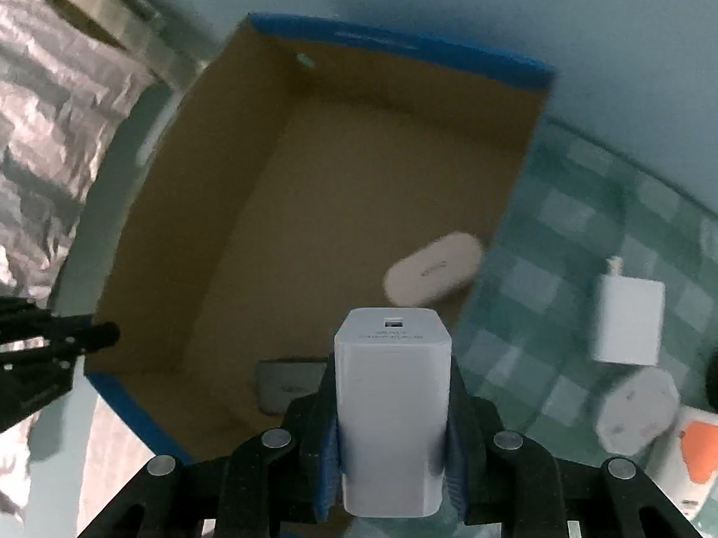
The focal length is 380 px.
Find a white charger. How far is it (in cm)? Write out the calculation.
Location: (392, 353)
Edges: (337, 412), (447, 412)
Size in pixels = 447 − 337 = 110 px
Real size ≈ 2.7 cm
Depth = focal length × real size ÷ size in pixels = 380 × 2.7 ÷ 110 = 9.3 cm
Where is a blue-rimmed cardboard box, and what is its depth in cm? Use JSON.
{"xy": [323, 149], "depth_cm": 32.0}
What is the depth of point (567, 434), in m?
0.24
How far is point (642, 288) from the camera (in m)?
0.22
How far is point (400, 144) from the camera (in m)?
0.30
